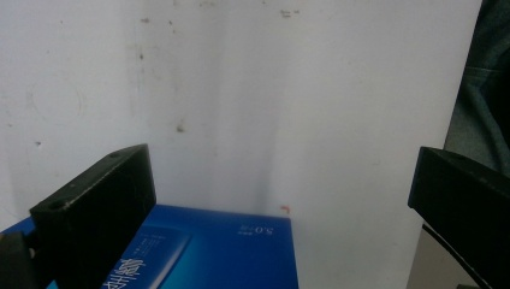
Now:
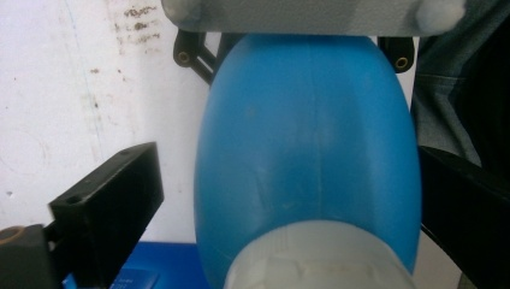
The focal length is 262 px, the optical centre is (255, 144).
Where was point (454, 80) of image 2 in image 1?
[487, 71]
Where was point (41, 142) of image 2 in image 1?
[78, 91]
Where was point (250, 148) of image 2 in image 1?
moved
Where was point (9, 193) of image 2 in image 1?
[37, 143]
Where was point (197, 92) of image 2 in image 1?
[251, 49]
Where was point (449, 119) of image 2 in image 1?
[479, 111]
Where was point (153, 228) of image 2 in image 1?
[182, 191]
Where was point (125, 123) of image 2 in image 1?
[169, 78]
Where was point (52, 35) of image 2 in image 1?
out of view
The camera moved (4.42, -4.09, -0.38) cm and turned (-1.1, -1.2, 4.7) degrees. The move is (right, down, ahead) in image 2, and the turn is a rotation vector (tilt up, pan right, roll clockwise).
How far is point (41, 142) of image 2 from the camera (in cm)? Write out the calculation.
In image 1: (78, 91)
Lens distortion: small
With the camera's turn undone = (78, 91) rotated by (1.1, 1.2, -4.7) degrees = (81, 101)
Disparity in y = 101 − 142 = -41 px
Pixels from centre = 101 − 144 = -43 px
Depth = (focal length × move down − pixels from centre × move ahead) ÷ disparity = (262 × (-4.09) − (-43) × (-0.38)) ÷ (-41) = (-1071.58 − 16.34) ÷ (-41) = -1087.92 ÷ (-41) = 26.5 cm
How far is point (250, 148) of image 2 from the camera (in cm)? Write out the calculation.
In image 1: it moved, so can't triangulate
Depth ≈ 6.2 cm
